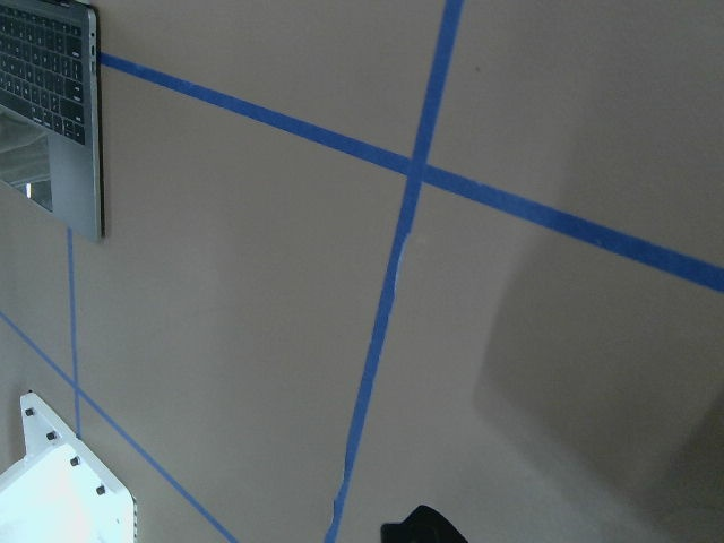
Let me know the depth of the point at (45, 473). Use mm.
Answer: 653
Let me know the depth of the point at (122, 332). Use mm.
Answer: 535
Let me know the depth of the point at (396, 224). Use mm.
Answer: 306
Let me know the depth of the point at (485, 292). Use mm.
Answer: 283
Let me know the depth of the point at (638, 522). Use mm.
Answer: 262
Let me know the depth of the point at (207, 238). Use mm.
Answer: 416
